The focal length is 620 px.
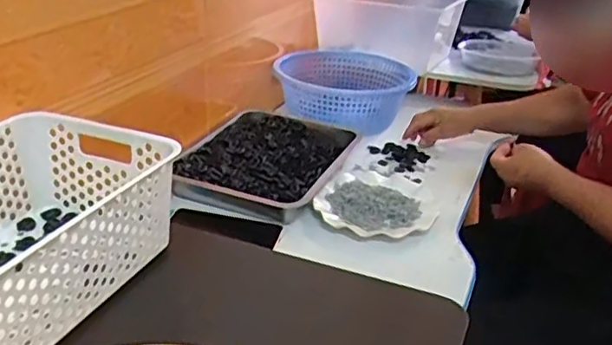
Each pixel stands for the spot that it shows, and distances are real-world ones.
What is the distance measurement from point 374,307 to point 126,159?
30.3 cm

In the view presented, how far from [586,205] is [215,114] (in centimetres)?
62.2

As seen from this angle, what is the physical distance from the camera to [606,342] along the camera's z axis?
812 millimetres

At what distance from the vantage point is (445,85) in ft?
4.888

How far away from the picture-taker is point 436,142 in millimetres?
1176

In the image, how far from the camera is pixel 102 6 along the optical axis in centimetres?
77.5

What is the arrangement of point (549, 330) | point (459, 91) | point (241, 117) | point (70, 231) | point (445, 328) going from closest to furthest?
point (70, 231)
point (445, 328)
point (549, 330)
point (241, 117)
point (459, 91)

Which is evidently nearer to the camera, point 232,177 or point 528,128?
point 232,177

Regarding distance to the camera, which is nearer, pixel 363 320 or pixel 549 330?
pixel 363 320

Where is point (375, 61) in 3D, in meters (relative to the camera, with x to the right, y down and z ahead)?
(0.151, -0.241, 1.350)

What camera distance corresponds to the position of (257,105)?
4.084 ft

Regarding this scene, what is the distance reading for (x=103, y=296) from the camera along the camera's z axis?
1.847 ft

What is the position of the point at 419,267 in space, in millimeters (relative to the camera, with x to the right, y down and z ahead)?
(158, 132, 865)

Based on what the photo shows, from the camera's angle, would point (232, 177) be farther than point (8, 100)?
Yes

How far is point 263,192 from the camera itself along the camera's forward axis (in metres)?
0.944

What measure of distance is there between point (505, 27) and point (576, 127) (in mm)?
761

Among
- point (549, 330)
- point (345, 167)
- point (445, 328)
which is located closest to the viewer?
point (445, 328)

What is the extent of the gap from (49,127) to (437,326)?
1.525 ft

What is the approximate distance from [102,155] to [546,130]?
0.832m

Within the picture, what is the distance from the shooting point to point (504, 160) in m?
0.930

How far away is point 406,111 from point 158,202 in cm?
75.7

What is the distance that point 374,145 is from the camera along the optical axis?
1212 millimetres

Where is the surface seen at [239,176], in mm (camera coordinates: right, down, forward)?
(-102, 6, 960)
